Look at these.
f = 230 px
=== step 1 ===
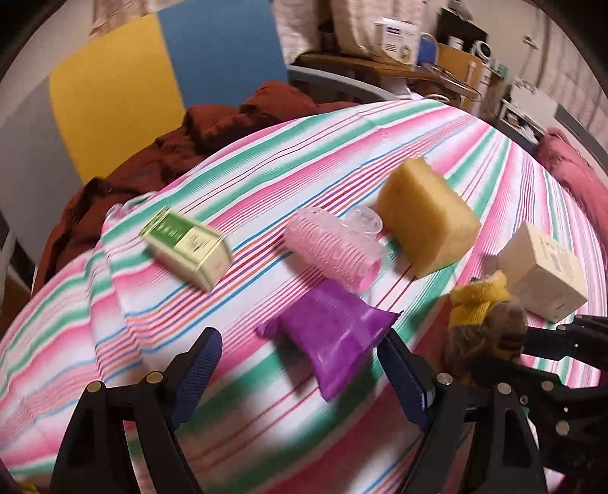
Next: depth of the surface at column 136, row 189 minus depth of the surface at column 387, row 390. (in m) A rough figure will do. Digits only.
0.24

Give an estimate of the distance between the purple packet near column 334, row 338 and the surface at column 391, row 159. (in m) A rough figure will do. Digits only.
0.22

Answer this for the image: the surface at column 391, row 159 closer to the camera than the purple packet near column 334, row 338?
nope

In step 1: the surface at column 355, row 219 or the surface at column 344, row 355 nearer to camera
surface at column 344, row 355

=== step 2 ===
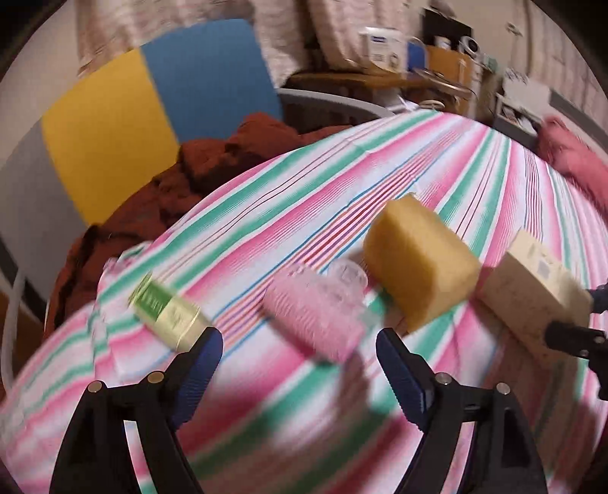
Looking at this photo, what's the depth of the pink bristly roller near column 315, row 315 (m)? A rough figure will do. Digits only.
0.12

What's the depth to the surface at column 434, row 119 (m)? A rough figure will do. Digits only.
0.35

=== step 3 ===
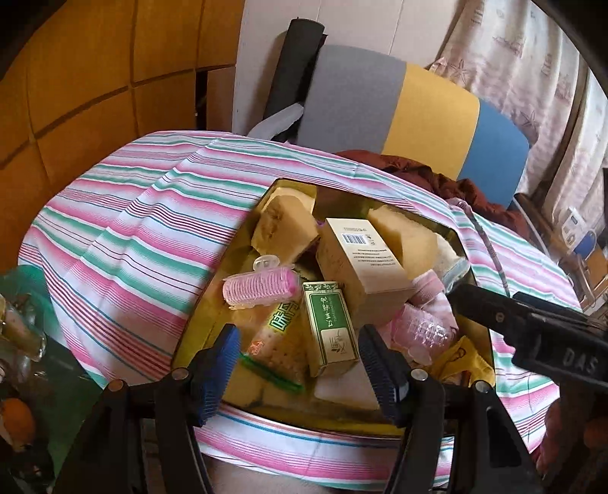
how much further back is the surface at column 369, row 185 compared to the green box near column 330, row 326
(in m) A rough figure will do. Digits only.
0.25

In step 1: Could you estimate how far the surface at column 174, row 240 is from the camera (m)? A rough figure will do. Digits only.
0.14

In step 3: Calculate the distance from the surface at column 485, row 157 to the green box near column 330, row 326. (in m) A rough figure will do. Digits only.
1.12

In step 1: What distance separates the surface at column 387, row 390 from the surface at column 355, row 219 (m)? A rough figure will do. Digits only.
0.11

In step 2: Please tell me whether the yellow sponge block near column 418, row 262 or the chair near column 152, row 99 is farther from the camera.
chair

